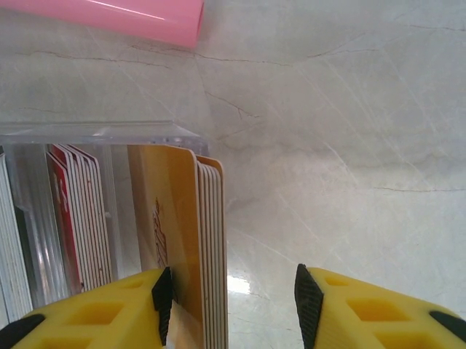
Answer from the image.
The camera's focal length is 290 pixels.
Operator: need to line up on the orange cards seen at <164, 211>, how much each way
(A) 2.4 cm right, then 1.8 cm up
(B) 2.4 cm left, then 1.8 cm up
Robot: (B) 2.4 cm left, then 1.8 cm up
Operator: How far past the fingertips, in the pointing direction, is the orange cards seen at <164, 211>? Answer in centimeters.
Robot: 1.4 cm
